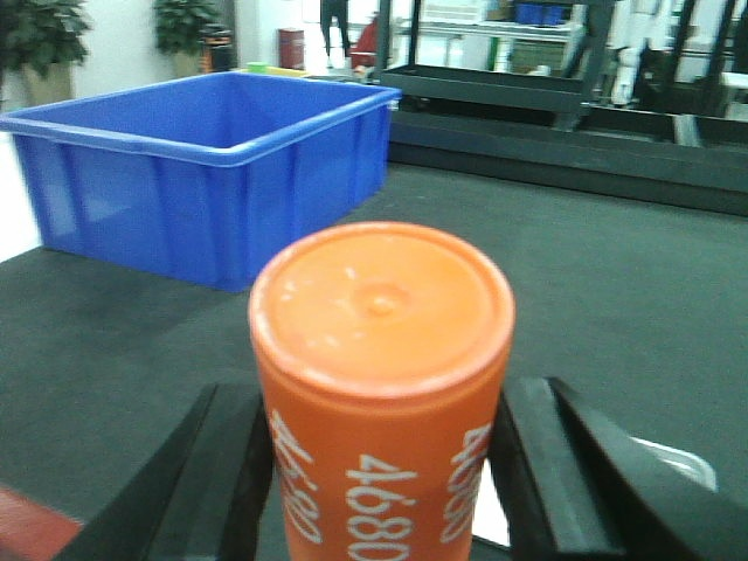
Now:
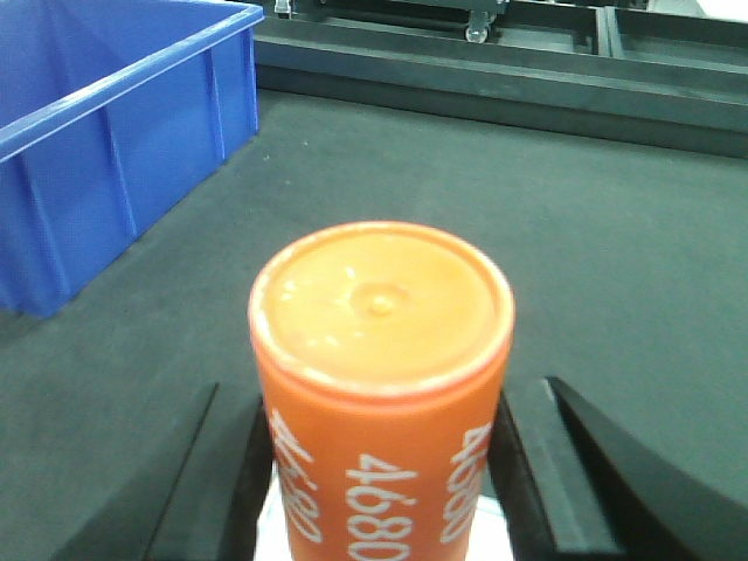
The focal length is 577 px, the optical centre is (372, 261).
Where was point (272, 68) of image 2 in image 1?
[393, 143]
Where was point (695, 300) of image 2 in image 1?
out of view
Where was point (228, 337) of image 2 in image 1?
hidden
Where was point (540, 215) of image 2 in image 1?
[627, 257]
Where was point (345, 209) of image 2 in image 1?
hidden
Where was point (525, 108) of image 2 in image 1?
[612, 178]
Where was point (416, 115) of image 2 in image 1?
[514, 182]
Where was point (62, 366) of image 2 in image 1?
hidden
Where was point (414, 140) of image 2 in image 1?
[513, 200]
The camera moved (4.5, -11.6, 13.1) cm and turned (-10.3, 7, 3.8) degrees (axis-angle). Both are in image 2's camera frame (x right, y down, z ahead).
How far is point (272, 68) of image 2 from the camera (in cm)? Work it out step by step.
In image 1: (393, 143)
Lens distortion: small
With the camera's turn undone = (393, 143) rotated by (10.3, -7, -3.8) degrees = (309, 30)
Disparity in y = 30 - 68 = -38 px
Pixels from centre = 30 - 261 = -231 px
Depth = (focal length * move down - pixels from centre * move ahead) / disparity = (577 * (-11.6) - (-231) * 13.1) / (-38) = (-6693.2 - (-3026.1)) / (-38) = -3667.1 / (-38) = 96.5 cm
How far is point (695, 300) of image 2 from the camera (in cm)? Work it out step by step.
In image 1: out of view, so can't triangulate
Depth by eye: about 56.5 cm
